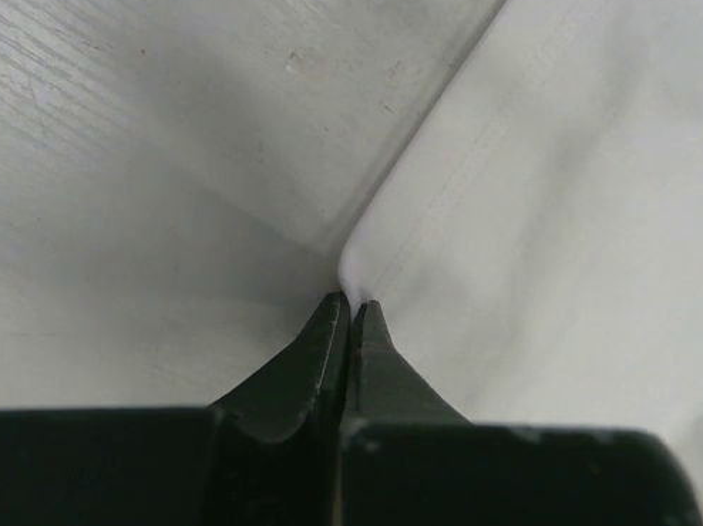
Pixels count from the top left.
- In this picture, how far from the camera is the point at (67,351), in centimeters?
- 14.0cm
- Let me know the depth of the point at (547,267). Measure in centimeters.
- 16.3cm
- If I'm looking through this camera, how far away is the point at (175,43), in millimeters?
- 109mm
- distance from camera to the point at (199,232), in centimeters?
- 13.1cm
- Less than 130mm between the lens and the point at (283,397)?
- yes
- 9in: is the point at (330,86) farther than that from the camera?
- no
